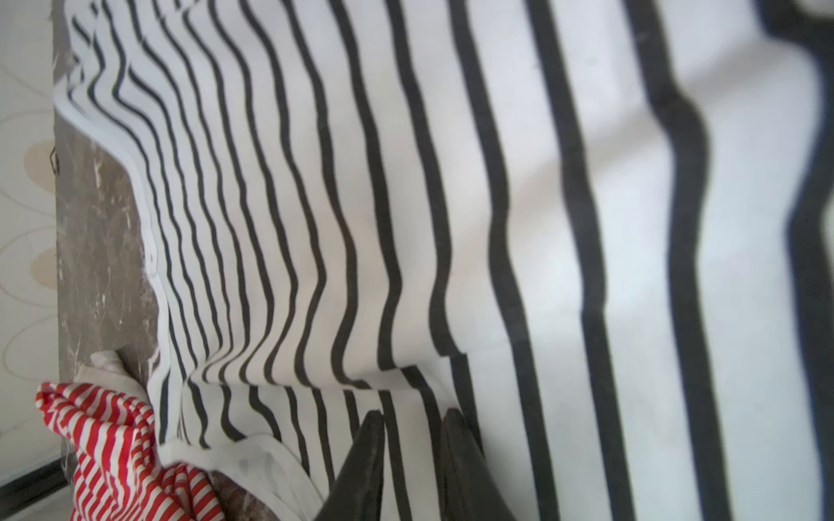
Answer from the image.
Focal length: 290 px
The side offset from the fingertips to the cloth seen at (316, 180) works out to 35 millimetres to the left.
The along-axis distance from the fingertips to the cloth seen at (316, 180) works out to 51 millimetres.
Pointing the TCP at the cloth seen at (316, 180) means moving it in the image up.
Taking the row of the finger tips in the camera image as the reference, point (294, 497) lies below it.
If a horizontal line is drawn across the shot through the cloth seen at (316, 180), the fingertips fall below it.
